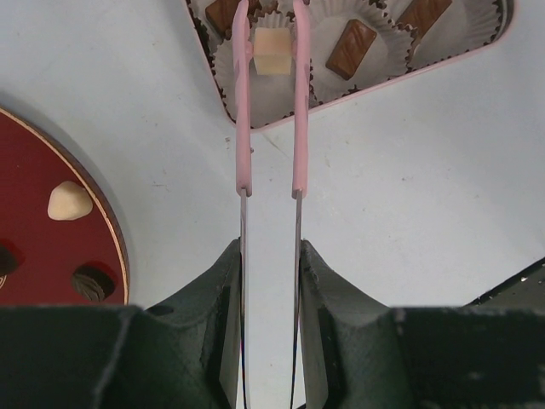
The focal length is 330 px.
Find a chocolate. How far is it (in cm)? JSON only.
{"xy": [356, 38], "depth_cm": 22.2}
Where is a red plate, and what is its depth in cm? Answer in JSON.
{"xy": [48, 249], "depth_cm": 28.3}
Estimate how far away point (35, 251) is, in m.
0.283
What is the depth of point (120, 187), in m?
0.271
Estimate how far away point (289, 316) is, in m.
0.303
